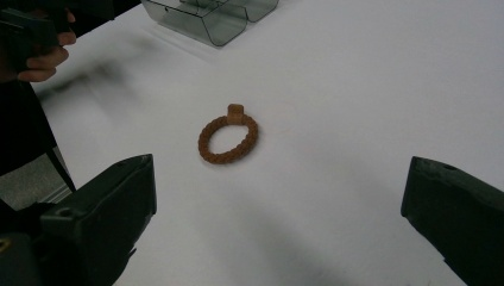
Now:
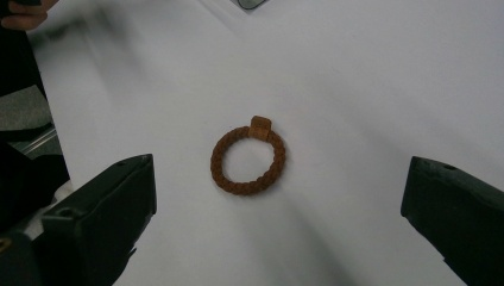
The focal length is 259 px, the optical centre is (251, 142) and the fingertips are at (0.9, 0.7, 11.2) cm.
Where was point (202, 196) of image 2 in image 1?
[192, 172]
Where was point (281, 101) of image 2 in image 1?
[250, 97]
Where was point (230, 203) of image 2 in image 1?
[215, 172]
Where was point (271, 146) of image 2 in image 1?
[246, 127]
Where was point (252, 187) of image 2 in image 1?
[233, 153]
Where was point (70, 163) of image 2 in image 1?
[74, 173]
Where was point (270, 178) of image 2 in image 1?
[247, 143]
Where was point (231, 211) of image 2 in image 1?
[216, 178]
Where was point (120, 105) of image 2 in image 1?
[118, 124]
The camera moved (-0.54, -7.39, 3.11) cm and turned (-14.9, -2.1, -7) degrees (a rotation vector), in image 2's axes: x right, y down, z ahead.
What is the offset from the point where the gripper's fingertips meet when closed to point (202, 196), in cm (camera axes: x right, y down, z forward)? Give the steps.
Match in image 1: (192, 172)
Lens distortion: small
Without the rotation = (192, 172) rotated by (14.9, 2.1, 7) degrees = (202, 98)
Parallax in y = 98 - 196 = -98 px
Pixels from centre = 98 - 142 = -44 px
Depth = (focal length * move down - pixels from centre * move ahead) / parallax = (259 * (-7.39) - (-44) * 3.11) / (-98) = (-1914.01 - (-136.84)) / (-98) = -1777.17 / (-98) = 18.1 cm
Right of the camera = (x - centre x) * depth / focal length = (202 - 251) * 18.1 / 259 = -3.4 cm
Down from the camera = (y - centre y) * depth / focal length = (196 - 142) * 18.1 / 259 = 3.8 cm
Offset = (right, down, depth) - fingertips = (-3.4, 3.8, 18.1) - (0.9, 0.7, 11.2) = (-4.3, 3.1, 6.9) cm
Between the fingers? no
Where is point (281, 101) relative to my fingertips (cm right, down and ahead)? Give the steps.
Match in image 1: (250, 97)
Lens distortion: small
Without the rotation = (250, 97) rotated by (14.9, 2.1, 7) degrees = (270, 24)
Parallax in y = 24 - 101 = -77 px
Pixels from centre = 24 - 142 = -118 px
Depth = (focal length * move down - pixels from centre * move ahead) / parallax = (259 * (-7.39) - (-118) * 3.11) / (-77) = (-1914.01 - (-366.98)) / (-77) = -1547.03 / (-77) = 20.1 cm
Right of the camera = (x - centre x) * depth / focal length = (281 - 251) * 20.1 / 259 = 2.3 cm
Down from the camera = (y - centre y) * depth / focal length = (101 - 142) * 20.1 / 259 = -3.2 cm
Offset = (right, down, depth) - fingertips = (2.3, -3.2, 20.1) - (0.9, 0.7, 11.2) = (1.4, -3.9, 8.9) cm
Between the fingers? no
